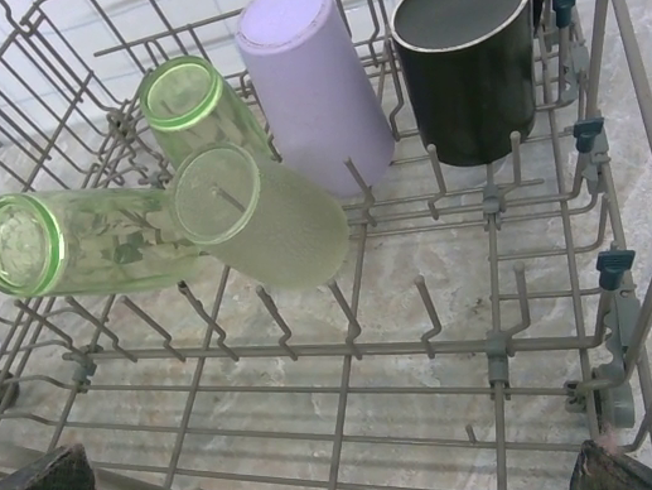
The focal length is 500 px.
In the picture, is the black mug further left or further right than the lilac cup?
Right.
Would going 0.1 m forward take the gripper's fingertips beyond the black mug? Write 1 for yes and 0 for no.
0
